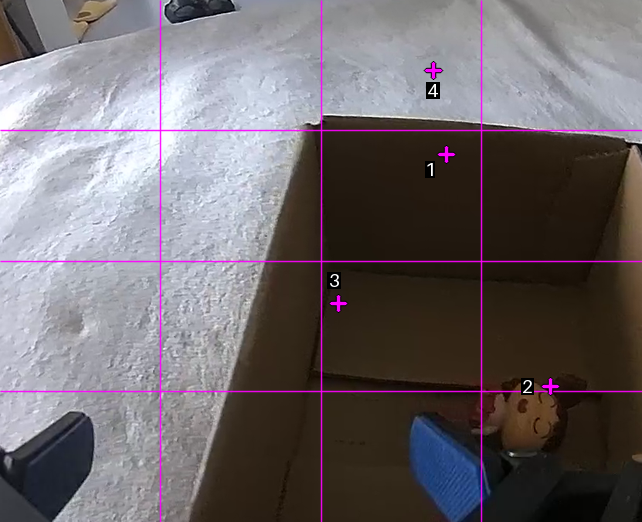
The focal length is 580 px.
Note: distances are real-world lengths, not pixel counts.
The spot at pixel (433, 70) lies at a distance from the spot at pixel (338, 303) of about 11.6 in.
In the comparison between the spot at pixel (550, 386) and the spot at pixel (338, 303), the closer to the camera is the spot at pixel (550, 386).
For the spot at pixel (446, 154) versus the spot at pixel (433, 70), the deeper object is the spot at pixel (433, 70).
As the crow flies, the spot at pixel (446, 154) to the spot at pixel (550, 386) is 4.3 in.
